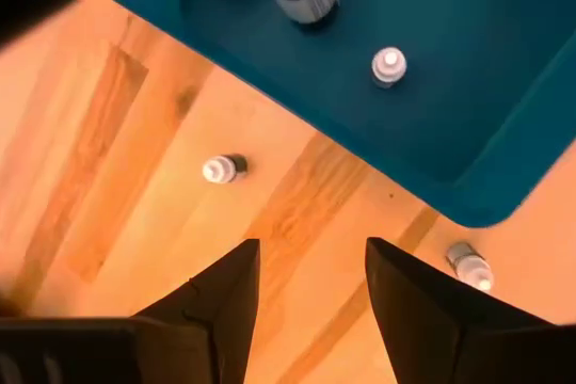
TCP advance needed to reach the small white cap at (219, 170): 13.1 centimeters
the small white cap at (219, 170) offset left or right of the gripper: left: 5.5 centimeters
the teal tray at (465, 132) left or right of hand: right
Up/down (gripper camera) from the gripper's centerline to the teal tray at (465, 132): up
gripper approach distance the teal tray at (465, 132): 12.4 centimeters
